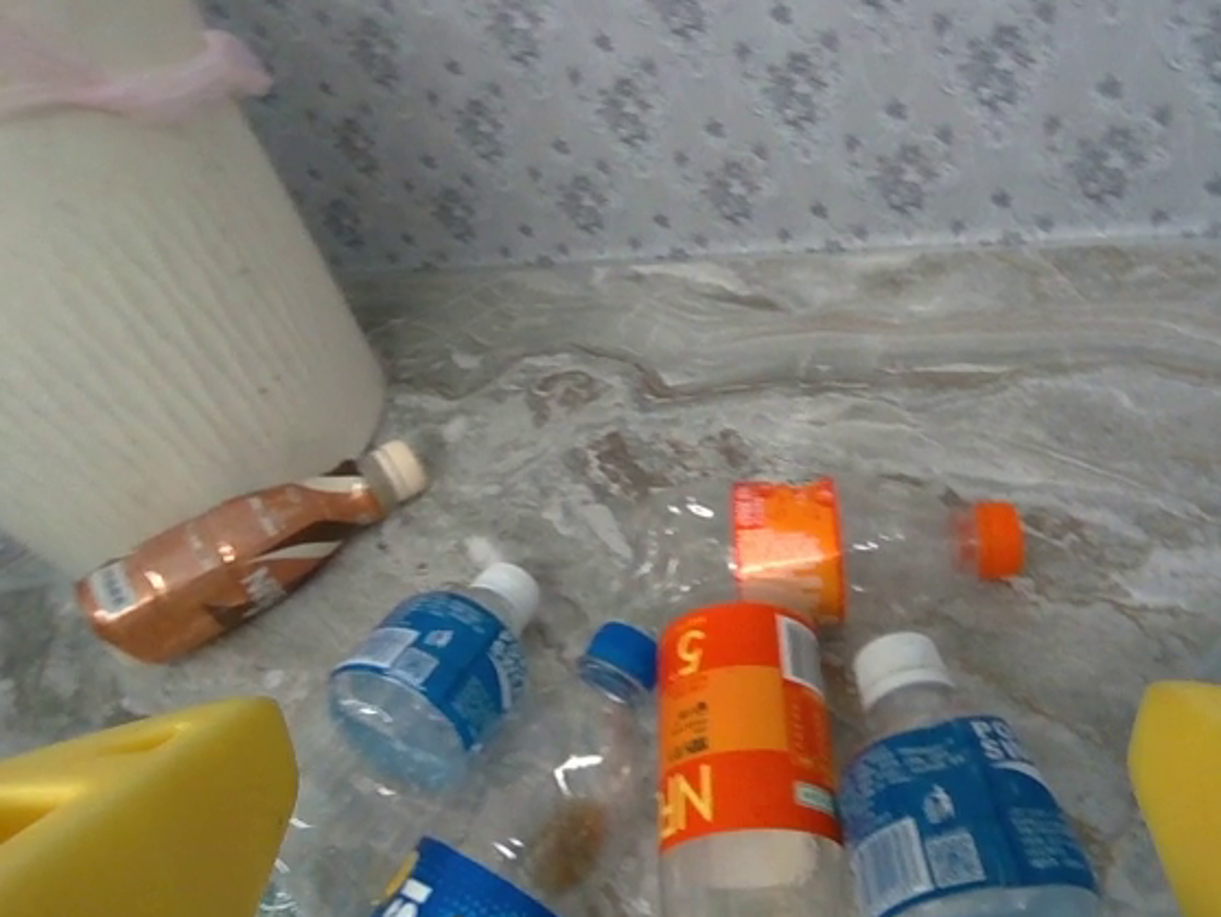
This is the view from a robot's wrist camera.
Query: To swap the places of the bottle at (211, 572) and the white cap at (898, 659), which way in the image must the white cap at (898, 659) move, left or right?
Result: left
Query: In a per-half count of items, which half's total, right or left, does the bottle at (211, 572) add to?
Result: left
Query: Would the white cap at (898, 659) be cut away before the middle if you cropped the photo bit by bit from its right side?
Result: yes
